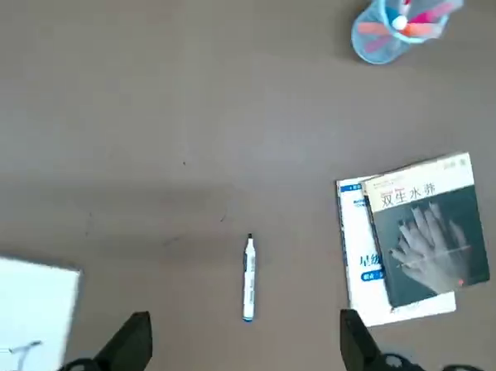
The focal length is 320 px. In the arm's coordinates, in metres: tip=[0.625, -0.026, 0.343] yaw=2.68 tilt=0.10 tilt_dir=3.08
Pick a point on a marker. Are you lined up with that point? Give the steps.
Marker: at (249, 283)
Going straight down, the gripper lands at: (240, 219)
Offset right in the picture ≈ 0.013 m
Offset up in the picture ≈ -0.098 m
Picture right, in the arm's axes = (cos(yaw), sin(yaw)) = (cos(2.68), sin(2.68)) = (-0.895, 0.445)
Picture up, in the arm's axes = (-sin(yaw), cos(yaw)) = (-0.445, -0.895)
Move = offset right * picture right + offset up * picture up = 0.013 * (-0.895, 0.445) + (-0.098) * (-0.445, -0.895) = (0.032, 0.093) m
Goal = tip + move = (0.625, -0.026) + (0.032, 0.093) = (0.657, 0.067) m
Distance to move = sqrt(0.032^2 + 0.093^2) = 0.098 m
Lined up (within 0.02 m)? 0.098 >= 0.02, so no
